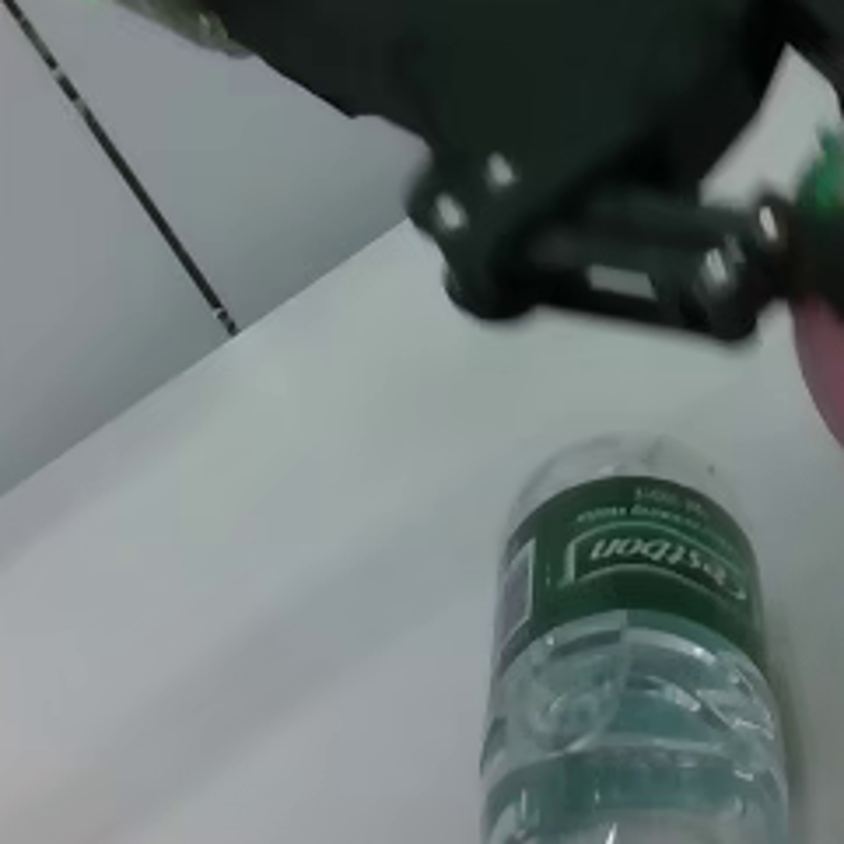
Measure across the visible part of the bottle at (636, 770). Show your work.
Real span ~ 5.7 cm
Edges: (481, 770), (782, 770)
Span in pixels = 782 - 481 = 301 px
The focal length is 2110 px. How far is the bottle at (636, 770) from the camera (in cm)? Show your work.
Depth = focal length * real span / span in pixels = 2110 * 5.7 / 301 = 40.0 cm
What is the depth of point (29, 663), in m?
0.690
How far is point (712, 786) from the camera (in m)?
0.386
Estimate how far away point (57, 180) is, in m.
0.870
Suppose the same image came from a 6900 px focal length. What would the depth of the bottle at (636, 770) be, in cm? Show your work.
Depth = focal length * real span / span in pixels = 6900 * 5.7 / 301 = 130.7 cm
